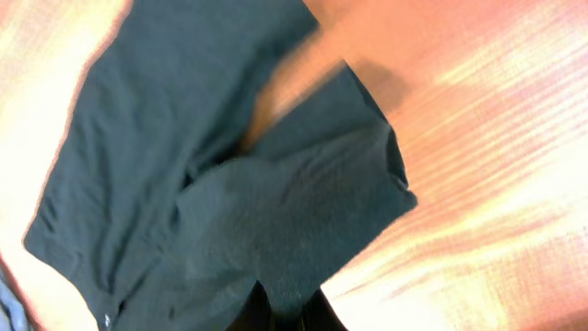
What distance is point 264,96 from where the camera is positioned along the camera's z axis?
316 millimetres

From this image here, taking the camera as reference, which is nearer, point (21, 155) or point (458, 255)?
point (458, 255)

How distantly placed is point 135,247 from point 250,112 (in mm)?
225

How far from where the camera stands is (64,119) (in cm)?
45.4

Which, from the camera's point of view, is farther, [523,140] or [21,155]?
[21,155]

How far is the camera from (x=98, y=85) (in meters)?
0.369

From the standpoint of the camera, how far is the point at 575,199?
0.225 m

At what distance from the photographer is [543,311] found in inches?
9.32

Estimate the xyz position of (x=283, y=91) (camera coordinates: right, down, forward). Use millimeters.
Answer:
(-11, -77, 313)

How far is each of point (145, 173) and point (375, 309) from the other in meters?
0.294

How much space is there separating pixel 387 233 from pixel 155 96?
0.288m

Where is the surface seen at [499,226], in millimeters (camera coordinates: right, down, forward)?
(168, 50, 245)

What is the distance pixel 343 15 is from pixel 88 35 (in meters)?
0.371

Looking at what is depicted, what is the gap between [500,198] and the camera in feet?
0.799

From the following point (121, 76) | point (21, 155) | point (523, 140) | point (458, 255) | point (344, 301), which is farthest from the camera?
point (21, 155)

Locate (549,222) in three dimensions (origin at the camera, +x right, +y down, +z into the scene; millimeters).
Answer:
(199, 44, 232)

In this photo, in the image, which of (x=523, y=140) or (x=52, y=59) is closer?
(x=523, y=140)

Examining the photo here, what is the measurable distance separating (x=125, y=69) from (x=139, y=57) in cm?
2.6

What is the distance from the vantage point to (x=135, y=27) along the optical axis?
0.337 m

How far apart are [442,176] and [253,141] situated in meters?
0.182

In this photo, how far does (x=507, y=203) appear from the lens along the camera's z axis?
242 mm

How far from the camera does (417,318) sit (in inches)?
10.76

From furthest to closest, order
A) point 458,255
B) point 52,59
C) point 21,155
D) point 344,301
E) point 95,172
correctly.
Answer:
point 21,155 > point 52,59 > point 95,172 > point 344,301 > point 458,255
